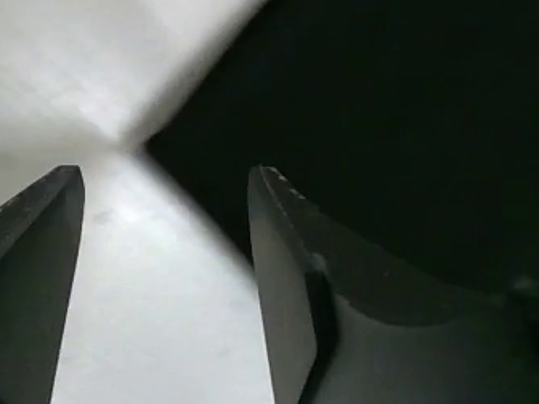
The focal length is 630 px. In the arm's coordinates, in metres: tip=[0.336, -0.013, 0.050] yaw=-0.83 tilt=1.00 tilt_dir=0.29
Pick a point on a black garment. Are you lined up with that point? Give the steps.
Black garment: at (462, 79)
Spot straight below the gripper: (92, 167)
Offset right in the picture ≈ 0.171 m
Offset up in the picture ≈ 0.027 m
Picture right, in the arm's axes = (cos(yaw), sin(yaw)) = (cos(-0.83), sin(-0.83)) = (0.675, -0.738)
Picture up, in the arm's axes = (-sin(yaw), cos(yaw)) = (0.738, 0.675)
Move = offset right * picture right + offset up * picture up = 0.171 * (0.675, -0.738) + 0.027 * (0.738, 0.675) = (0.135, -0.108) m
New position = tip + move = (0.336, -0.013) + (0.135, -0.108) = (0.471, -0.121) m
Length of the move = sqrt(0.135^2 + (-0.108)^2) = 0.173 m
Lined up (within 0.02 m)? 0.173 >= 0.02, so no
